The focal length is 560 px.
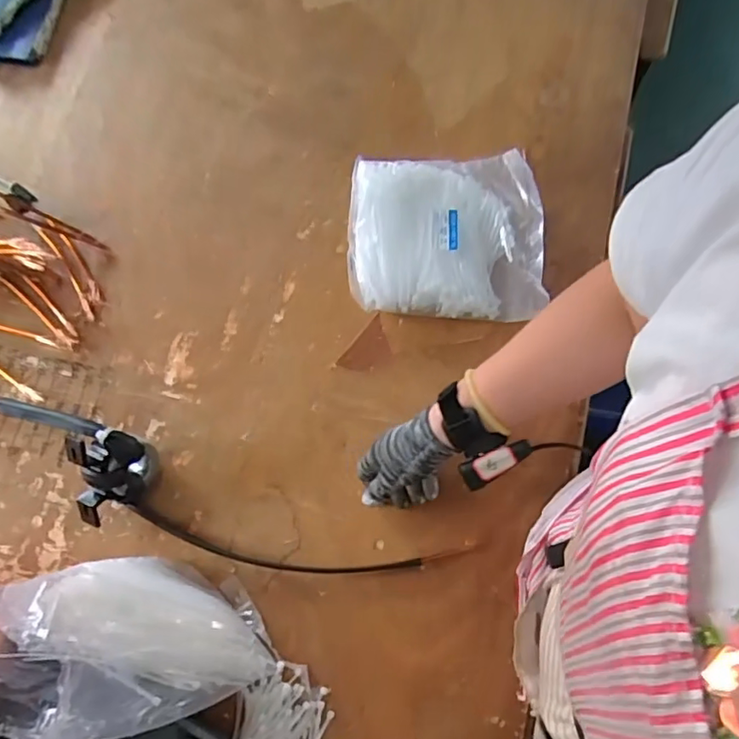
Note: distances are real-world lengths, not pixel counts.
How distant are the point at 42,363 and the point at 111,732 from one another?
0.440 metres

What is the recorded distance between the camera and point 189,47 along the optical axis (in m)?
0.902

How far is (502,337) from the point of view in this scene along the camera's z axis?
67.4 centimetres

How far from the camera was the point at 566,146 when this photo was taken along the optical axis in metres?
0.789

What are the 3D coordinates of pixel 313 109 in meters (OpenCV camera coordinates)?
(-0.067, -0.331, 0.820)

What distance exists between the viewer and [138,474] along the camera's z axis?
0.634 metres

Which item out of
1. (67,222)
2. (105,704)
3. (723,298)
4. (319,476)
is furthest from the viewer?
(67,222)

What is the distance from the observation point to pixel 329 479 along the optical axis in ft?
2.082

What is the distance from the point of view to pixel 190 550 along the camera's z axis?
60.7 centimetres

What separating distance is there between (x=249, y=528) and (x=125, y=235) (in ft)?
1.335

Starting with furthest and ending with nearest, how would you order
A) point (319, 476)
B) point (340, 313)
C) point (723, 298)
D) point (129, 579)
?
point (340, 313), point (319, 476), point (129, 579), point (723, 298)

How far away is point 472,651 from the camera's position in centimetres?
54.3

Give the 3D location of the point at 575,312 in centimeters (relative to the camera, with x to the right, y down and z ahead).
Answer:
(16.5, -4.0, 44.4)

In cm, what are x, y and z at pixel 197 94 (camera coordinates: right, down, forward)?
(-22.2, -35.1, 84.4)

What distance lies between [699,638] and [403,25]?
84.9cm

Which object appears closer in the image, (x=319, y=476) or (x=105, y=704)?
(x=105, y=704)

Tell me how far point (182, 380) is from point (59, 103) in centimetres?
43.1

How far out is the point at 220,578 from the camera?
59.6 centimetres

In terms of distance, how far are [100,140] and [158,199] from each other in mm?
116

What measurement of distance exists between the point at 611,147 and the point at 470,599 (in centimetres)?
63.5

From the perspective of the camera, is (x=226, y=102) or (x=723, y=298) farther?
(x=226, y=102)

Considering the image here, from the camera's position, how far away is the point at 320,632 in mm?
563

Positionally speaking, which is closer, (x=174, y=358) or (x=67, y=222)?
(x=174, y=358)
